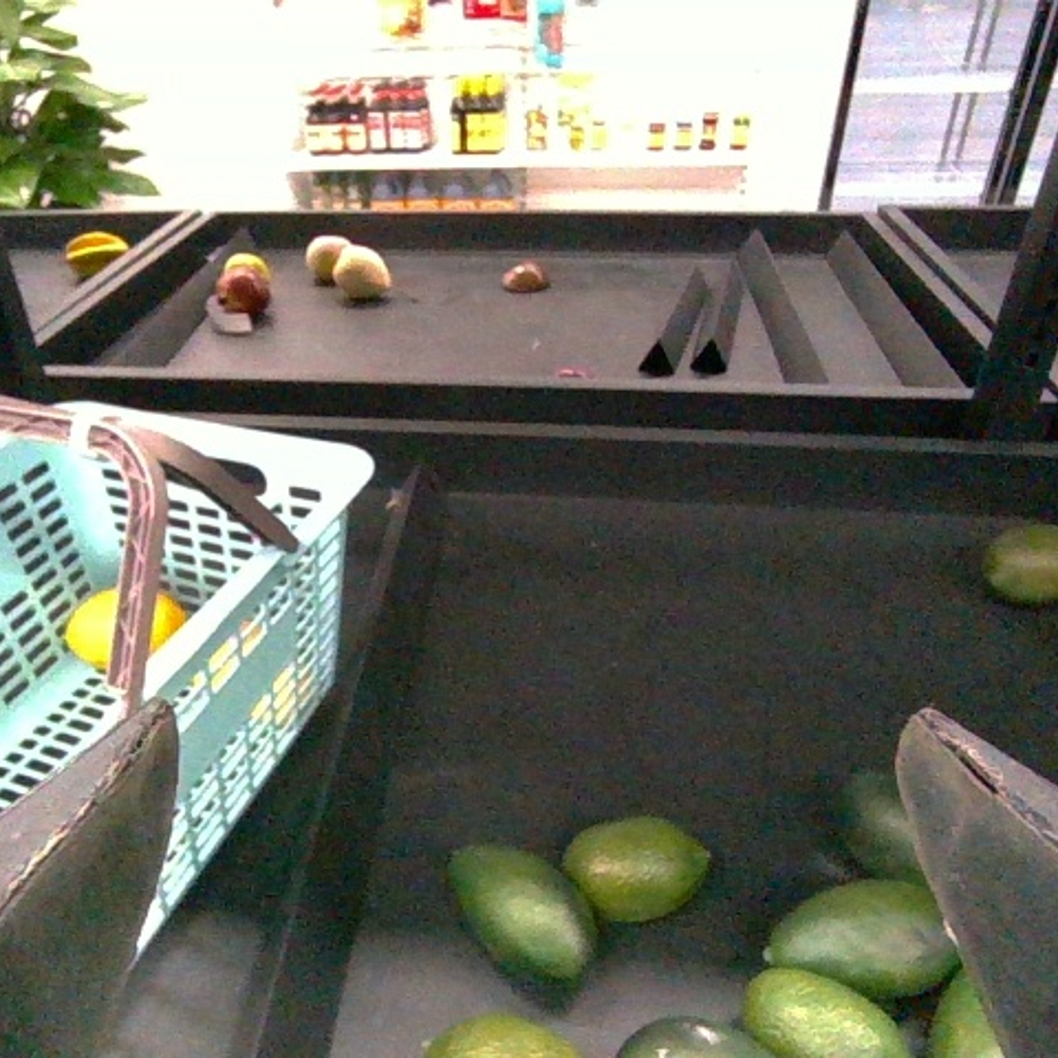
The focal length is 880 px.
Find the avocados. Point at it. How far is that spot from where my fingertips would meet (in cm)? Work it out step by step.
Where the fingertips would meet: at (534, 736), depth: about 10.0 cm
Avocados: at (635, 867), depth: about 50.6 cm
Forward = object depth - fingertip depth = 50.6 - 10.0 = 40.6 cm
Right of the fingertips: about 9.1 cm
Down from the fingertips: about 16.7 cm
Straight-line distance = sqrt(forward^2 + right^2 + down^2) = sqrt(40.6^2 + 9.1^2 + 16.7^2) = 44.8 cm
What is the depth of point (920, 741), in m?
0.097
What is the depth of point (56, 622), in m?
0.677
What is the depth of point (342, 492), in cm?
53.7
